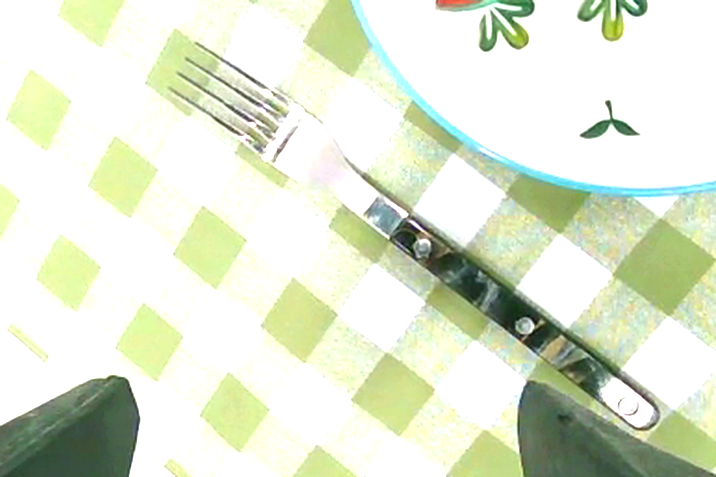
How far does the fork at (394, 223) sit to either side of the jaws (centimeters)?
2.1 cm to the right to line up with the fork at (394, 223).
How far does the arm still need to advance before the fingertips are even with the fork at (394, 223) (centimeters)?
Roughly 11.1 cm ahead of the tips.
